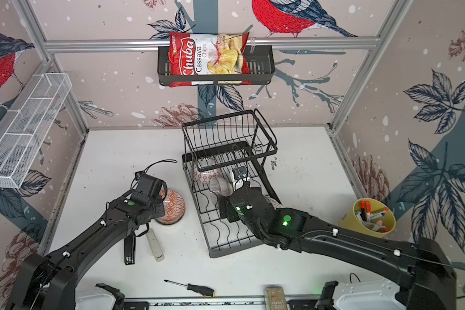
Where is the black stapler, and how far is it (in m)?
(128, 240), 0.845 m
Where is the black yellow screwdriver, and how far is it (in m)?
(208, 292), 0.774 m
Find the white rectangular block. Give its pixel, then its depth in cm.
(158, 252), 83.1 cm
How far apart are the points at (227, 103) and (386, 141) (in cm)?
62.1
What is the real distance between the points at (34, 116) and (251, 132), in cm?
72.2
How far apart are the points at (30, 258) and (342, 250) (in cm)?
54.5
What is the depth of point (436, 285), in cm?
40.2
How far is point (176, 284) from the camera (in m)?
0.80
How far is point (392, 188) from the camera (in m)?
0.91
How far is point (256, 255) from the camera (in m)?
0.86
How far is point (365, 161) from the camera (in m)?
1.05
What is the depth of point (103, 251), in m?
0.53
